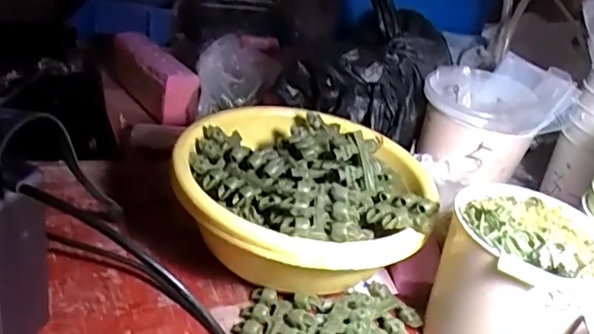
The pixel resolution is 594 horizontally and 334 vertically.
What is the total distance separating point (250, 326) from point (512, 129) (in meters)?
0.312

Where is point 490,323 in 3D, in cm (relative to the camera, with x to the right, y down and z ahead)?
(13.2, 10.7, 37.7)

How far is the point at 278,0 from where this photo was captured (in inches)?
37.12

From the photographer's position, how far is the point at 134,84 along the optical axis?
2.397 ft

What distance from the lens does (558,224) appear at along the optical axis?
39.8 cm

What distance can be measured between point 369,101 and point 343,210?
0.742ft

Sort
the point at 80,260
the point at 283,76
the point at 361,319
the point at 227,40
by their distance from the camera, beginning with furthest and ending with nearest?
1. the point at 227,40
2. the point at 283,76
3. the point at 80,260
4. the point at 361,319

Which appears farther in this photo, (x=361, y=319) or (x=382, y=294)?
(x=382, y=294)

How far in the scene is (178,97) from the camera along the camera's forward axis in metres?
0.702

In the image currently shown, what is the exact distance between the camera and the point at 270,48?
3.107ft

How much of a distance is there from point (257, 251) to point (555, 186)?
0.353 meters

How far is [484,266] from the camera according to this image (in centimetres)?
37.0

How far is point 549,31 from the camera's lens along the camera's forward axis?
1079mm

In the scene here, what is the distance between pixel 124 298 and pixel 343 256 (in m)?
0.172

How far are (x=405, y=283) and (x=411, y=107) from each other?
214 mm

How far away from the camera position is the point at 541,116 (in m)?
0.532

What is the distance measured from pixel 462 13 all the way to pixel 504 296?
0.658m

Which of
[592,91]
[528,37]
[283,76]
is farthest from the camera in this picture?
[528,37]

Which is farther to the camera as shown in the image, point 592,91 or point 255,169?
point 592,91

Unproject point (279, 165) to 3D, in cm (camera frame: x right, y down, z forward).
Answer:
(-1.4, -0.1, 46.9)

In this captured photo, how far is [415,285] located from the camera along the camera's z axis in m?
0.477

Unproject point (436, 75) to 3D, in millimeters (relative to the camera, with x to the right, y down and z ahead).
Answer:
(151, -100, 600)

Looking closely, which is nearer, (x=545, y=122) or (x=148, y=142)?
(x=545, y=122)
